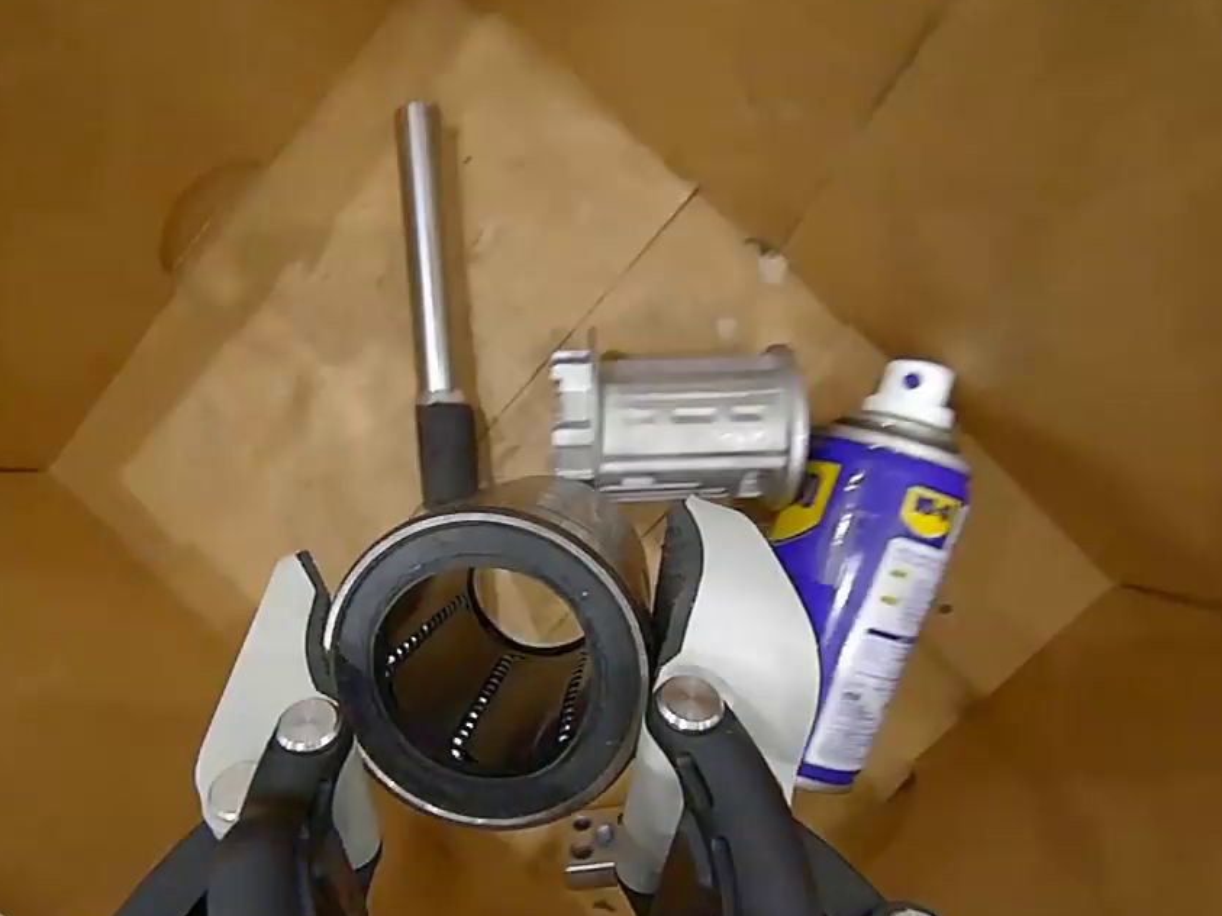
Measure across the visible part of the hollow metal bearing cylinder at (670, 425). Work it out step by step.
True size ≈ 6.8 cm
Endpoints: (553, 425), (808, 425)
Size in the image = 808 - 553 = 255 px
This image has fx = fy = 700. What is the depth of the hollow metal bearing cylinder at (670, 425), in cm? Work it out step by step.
Distance from the camera = focal length · true size / size in the image = 700 · 6.8 / 255 = 18.7 cm
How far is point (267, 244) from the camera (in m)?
0.23
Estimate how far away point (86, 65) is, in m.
0.15
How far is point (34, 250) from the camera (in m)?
0.18
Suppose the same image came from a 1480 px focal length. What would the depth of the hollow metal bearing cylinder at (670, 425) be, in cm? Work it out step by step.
Distance from the camera = focal length · true size / size in the image = 1480 · 6.8 / 255 = 39.5 cm
